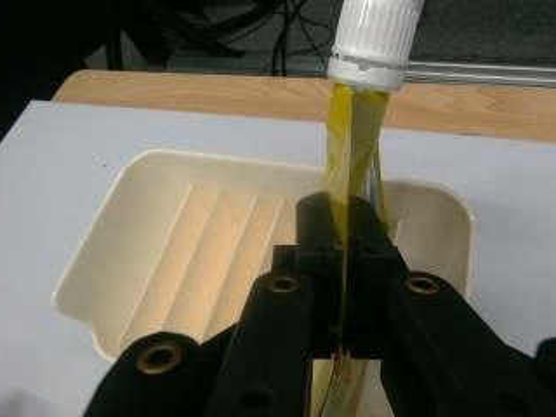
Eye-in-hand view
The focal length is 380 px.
> What depth does the camera see the cap at?
Estimated at 8 centimeters.
> Which has the larger distance to the camera, the surface at (252,334) or the surface at (136,91)?
The surface at (136,91), it's more distant.
